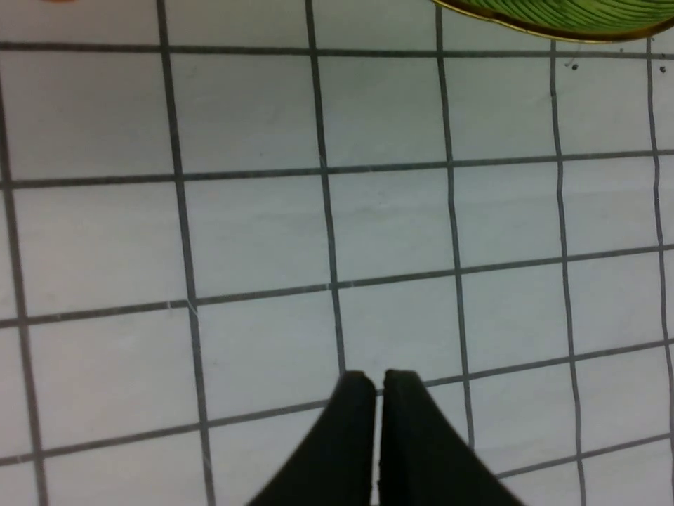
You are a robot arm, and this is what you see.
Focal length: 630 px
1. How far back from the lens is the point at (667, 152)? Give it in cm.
32 cm
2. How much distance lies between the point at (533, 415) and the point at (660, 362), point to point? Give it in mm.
77 mm
